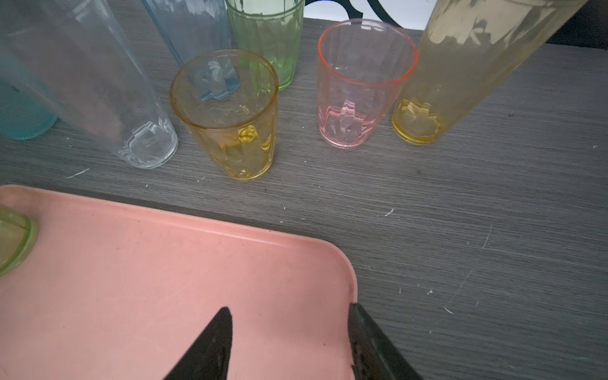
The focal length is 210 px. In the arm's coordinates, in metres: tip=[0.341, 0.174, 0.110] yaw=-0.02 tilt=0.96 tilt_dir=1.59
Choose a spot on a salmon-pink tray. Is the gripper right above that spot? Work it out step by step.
Salmon-pink tray: pixel (127, 276)
Spot straight below the gripper: (295, 312)
Error right in the picture ≈ -0.152 m
Error up in the picture ≈ 0.028 m
Picture right, in the arm's axes = (cos(yaw), sin(yaw)) = (cos(-0.02), sin(-0.02)) = (1.000, -0.020)
Picture up, in the arm's axes = (-sin(yaw), cos(yaw)) = (0.020, 1.000)
Move = error right × picture right + error up × picture up = -0.152 × (1.000, -0.020) + 0.028 × (0.020, 1.000) = (-0.151, 0.031) m
Target = tip + move = (0.341, 0.174) + (-0.151, 0.031) = (0.190, 0.205) m
Distance to move = √((-0.151)² + 0.031²) = 0.154 m
Lined up (within 0.02 m)? 0.154 ≥ 0.02, so no
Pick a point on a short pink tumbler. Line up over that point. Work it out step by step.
Short pink tumbler: pixel (366, 87)
Spot straight below the gripper: (295, 312)
Error right in the picture ≈ 0.061 m
Error up in the picture ≈ 0.146 m
Picture right, in the arm's axes = (cos(yaw), sin(yaw)) = (cos(-0.02), sin(-0.02)) = (1.000, -0.020)
Picture up, in the arm's axes = (-sin(yaw), cos(yaw)) = (0.020, 1.000)
Move = error right × picture right + error up × picture up = 0.061 × (1.000, -0.020) + 0.146 × (0.020, 1.000) = (0.064, 0.145) m
Target = tip + move = (0.341, 0.174) + (0.064, 0.145) = (0.405, 0.319) m
Distance to move = √(0.064² + 0.145²) = 0.158 m
Lined up before moving (within 0.02 m)? 0.158 ≥ 0.02, so no
